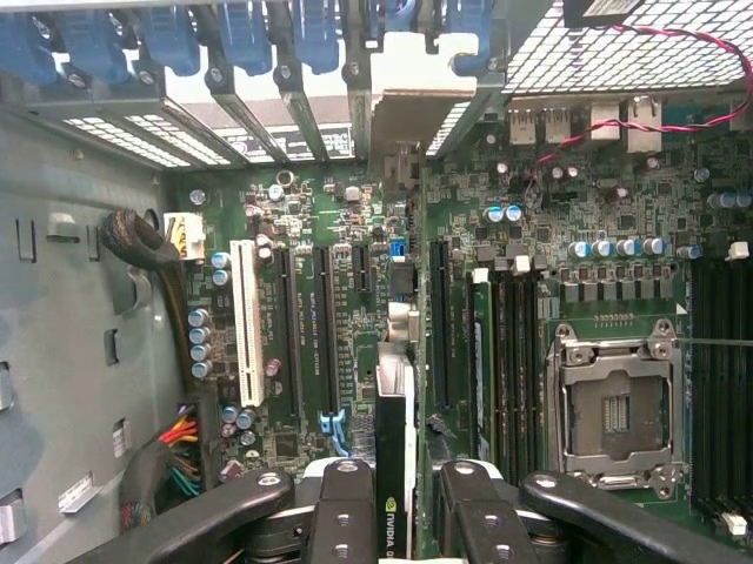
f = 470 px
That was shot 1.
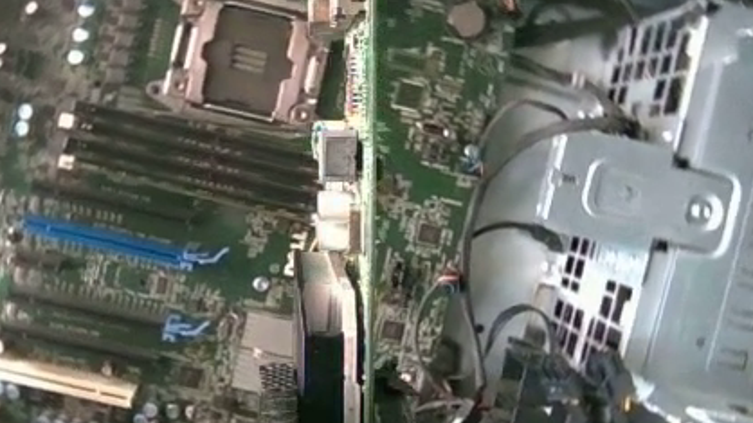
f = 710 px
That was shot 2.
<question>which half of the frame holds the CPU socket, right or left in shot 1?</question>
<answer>right</answer>
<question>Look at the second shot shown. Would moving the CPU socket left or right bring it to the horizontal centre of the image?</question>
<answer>right</answer>
